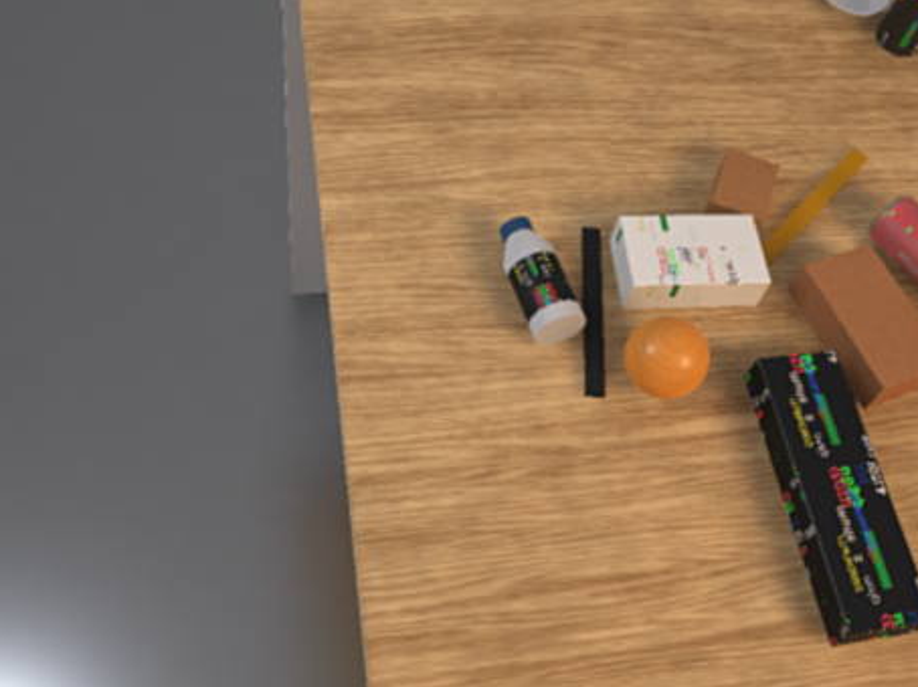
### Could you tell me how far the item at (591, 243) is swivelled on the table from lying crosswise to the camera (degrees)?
88 deg

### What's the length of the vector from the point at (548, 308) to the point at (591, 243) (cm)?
11.9 cm

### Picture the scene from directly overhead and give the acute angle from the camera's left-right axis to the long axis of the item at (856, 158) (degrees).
48 deg

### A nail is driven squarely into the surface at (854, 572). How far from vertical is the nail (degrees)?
0 deg

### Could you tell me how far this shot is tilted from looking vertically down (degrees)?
31 deg

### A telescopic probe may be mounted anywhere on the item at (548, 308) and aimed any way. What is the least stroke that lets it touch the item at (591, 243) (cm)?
0.8 cm

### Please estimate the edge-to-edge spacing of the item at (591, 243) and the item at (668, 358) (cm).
1.9 cm

